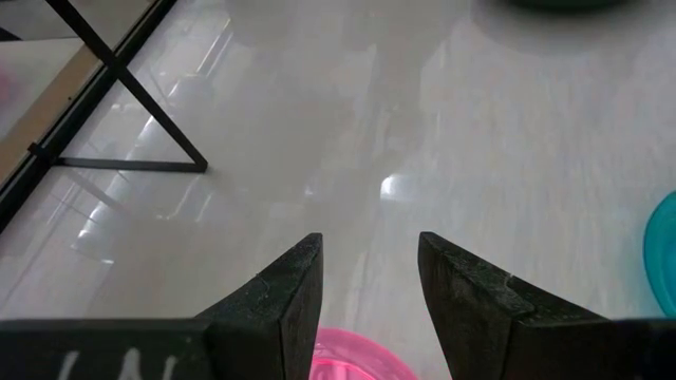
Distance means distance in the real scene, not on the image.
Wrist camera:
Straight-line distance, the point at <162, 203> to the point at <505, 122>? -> 323 millimetres.
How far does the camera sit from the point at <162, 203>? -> 324 millimetres.
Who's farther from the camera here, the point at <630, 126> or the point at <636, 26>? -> The point at <636, 26>.
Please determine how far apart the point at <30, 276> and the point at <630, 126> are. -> 533 millimetres.
